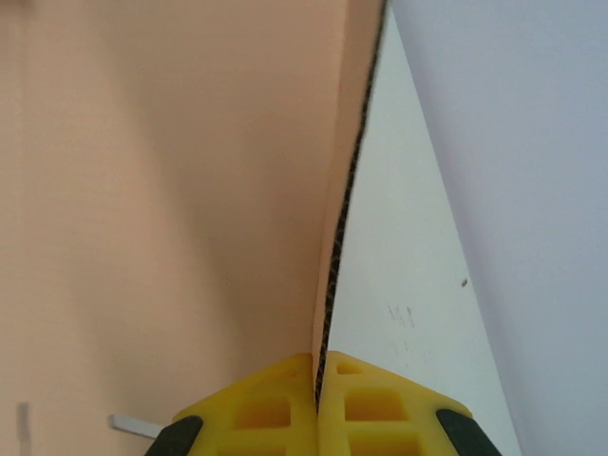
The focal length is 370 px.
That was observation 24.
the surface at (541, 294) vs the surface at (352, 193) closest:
the surface at (352, 193)
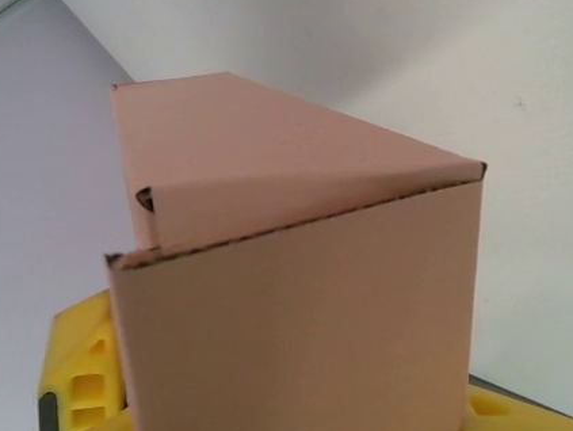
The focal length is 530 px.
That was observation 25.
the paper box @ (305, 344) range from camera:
6 cm
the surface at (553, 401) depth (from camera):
41 cm
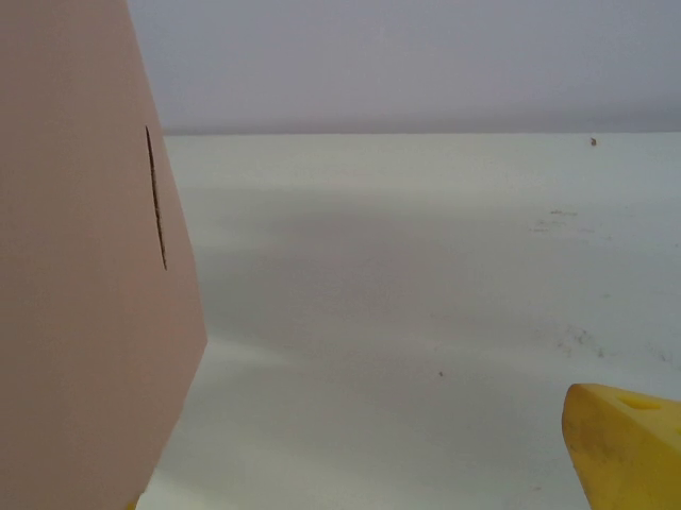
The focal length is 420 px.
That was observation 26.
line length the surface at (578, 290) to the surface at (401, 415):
17 cm
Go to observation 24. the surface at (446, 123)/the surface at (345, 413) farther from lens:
the surface at (446, 123)
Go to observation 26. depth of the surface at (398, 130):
51 cm
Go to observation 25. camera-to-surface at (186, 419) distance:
5 cm
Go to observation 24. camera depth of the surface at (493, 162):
36 cm
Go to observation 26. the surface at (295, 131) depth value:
58 cm
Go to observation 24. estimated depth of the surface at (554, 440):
43 cm
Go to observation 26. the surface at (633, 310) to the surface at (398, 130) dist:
33 cm
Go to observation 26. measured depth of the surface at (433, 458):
25 cm
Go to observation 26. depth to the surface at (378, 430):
27 cm
